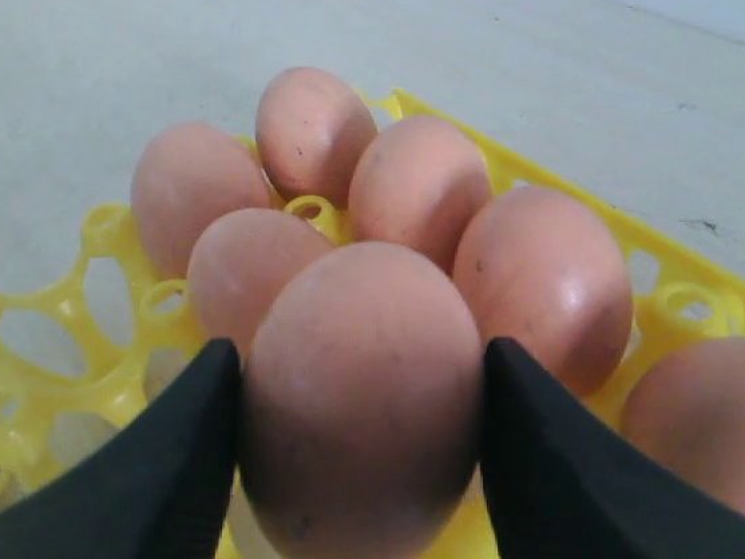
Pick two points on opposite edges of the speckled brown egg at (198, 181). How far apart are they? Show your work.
Actual size ≈ 4.3 cm
Opposite edges: (139, 231), (244, 144)
Size in pixels = sqrt((244 - 139)^2 + (231 - 144)^2) = 136 px
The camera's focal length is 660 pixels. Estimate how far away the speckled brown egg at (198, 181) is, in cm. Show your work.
Distance from the camera = focal length * actual size / size in pixels = 660 * 4.3 / 136 = 20.9 cm
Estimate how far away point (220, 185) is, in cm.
19.9
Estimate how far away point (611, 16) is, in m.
0.354
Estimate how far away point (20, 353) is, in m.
0.236
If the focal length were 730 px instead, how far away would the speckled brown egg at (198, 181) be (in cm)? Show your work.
Distance from the camera = focal length * actual size / size in pixels = 730 * 4.3 / 136 = 23.1 cm
